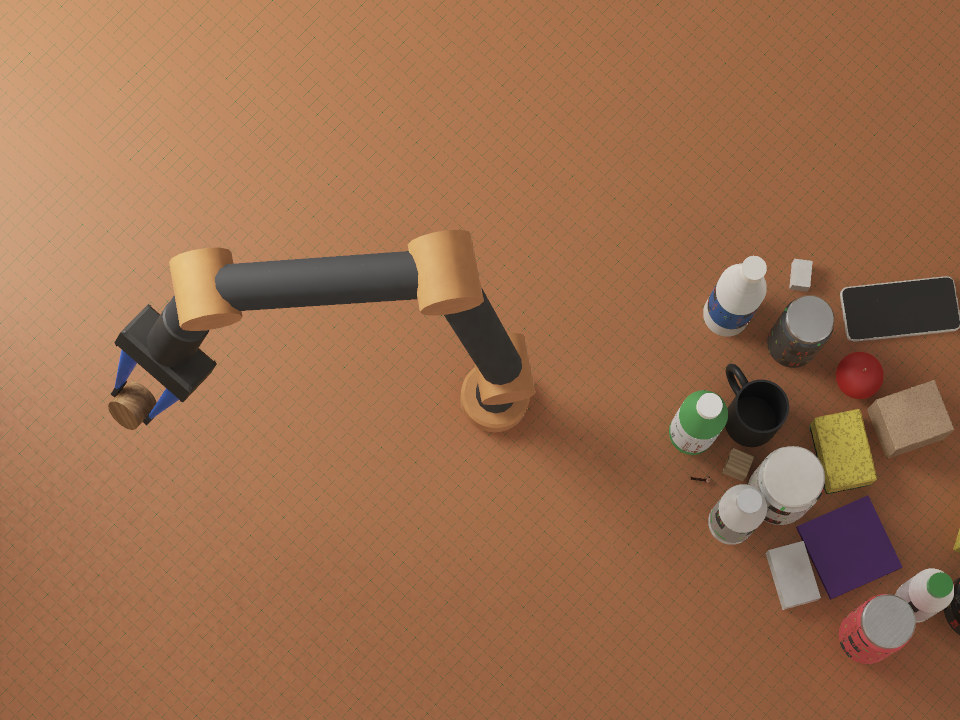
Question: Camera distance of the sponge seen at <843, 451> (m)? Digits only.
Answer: 3.51

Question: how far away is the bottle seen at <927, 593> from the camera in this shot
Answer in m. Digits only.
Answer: 3.39

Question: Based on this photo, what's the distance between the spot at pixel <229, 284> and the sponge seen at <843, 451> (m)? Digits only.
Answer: 0.96

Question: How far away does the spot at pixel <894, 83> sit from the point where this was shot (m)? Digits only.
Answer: 3.67

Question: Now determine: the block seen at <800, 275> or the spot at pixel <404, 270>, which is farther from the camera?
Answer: block seen at <800, 275>

